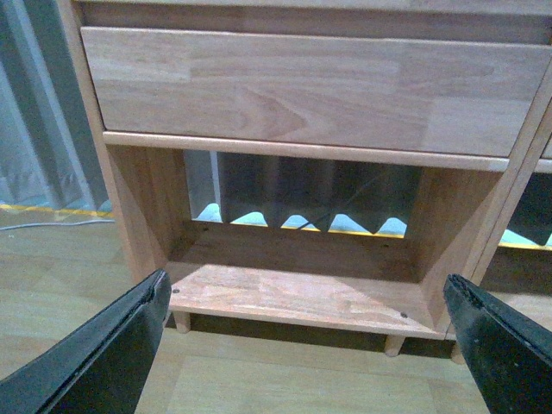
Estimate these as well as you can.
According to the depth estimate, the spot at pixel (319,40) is 38.5 cm from the camera.
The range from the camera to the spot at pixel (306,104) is 42.7 cm.
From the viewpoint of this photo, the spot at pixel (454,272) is 57.4 cm away.
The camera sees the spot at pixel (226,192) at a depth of 92.4 cm.
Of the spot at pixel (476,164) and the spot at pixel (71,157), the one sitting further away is the spot at pixel (71,157).
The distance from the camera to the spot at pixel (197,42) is 40.1 cm.
